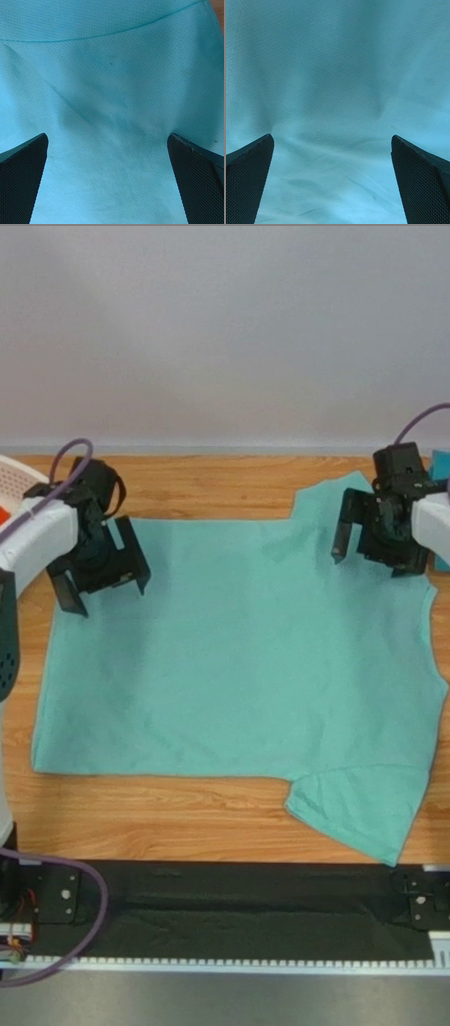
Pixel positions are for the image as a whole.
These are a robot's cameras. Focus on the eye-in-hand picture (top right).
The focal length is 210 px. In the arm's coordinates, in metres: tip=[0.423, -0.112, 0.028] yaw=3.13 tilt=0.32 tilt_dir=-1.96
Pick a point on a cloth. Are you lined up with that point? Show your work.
Cloth: at (355, 82)
Going straight down, the gripper lands at: (329, 123)
Offset right in the image ≈ 0.019 m
Offset up in the image ≈ 0.036 m
Image right, in the arm's axes = (cos(yaw), sin(yaw)) = (cos(3.13), sin(3.13)) = (-1.000, 0.012)
Image up, in the arm's axes = (-sin(yaw), cos(yaw)) = (-0.012, -1.000)
Move = offset right × image right + offset up × image up = 0.019 × (-1.000, 0.012) + 0.036 × (-0.012, -1.000) = (-0.019, -0.036) m
Target = tip + move = (0.423, -0.112) + (-0.019, -0.036) = (0.404, -0.148) m
Distance to move = √((-0.019)² + (-0.036)²) = 0.041 m
Lined up (within 0.02 m)? 0.041 ≥ 0.02, so no
